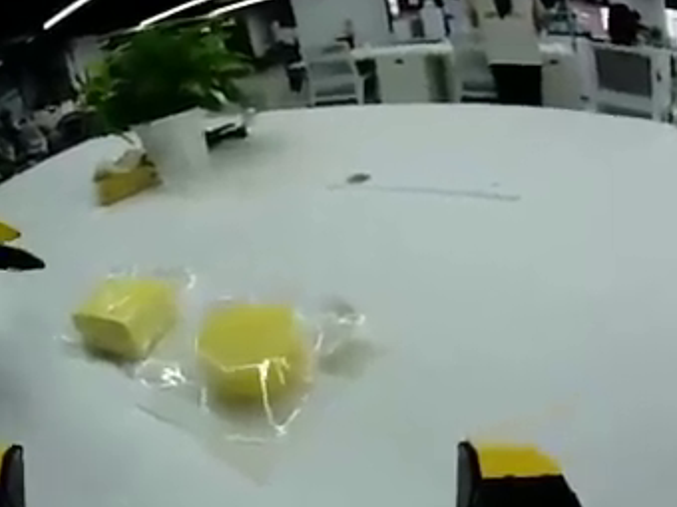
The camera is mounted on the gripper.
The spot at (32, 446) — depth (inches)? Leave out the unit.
9.6

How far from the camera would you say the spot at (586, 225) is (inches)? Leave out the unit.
17.4

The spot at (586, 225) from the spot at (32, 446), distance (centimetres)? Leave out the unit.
60.3

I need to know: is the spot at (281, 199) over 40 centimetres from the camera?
yes

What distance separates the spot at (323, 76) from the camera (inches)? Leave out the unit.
132.4

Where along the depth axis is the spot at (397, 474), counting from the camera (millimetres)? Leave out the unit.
224

